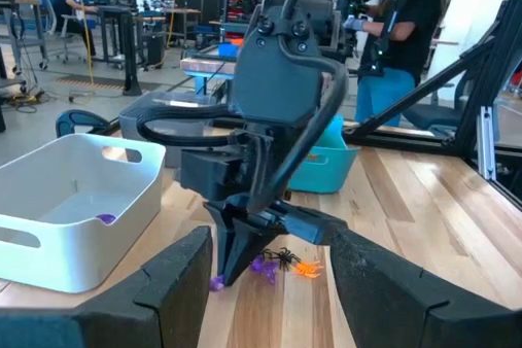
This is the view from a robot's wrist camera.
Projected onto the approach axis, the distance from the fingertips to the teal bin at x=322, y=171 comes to 14 inches.
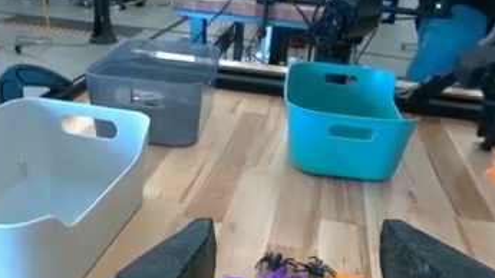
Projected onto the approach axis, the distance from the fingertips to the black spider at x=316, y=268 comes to 9 inches.
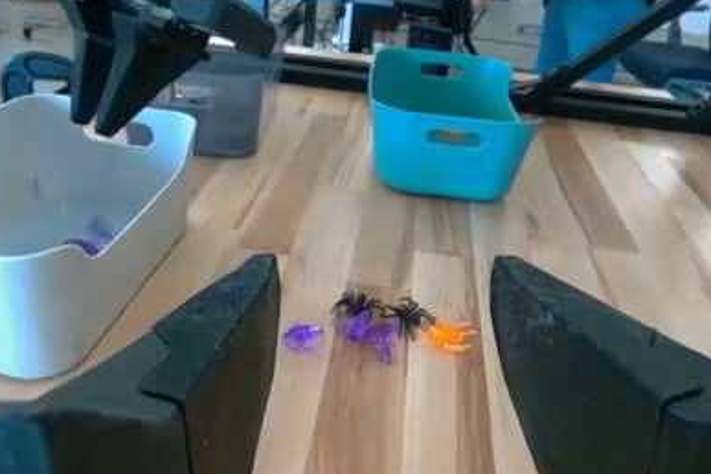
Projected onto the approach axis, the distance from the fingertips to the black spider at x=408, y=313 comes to 9 inches.
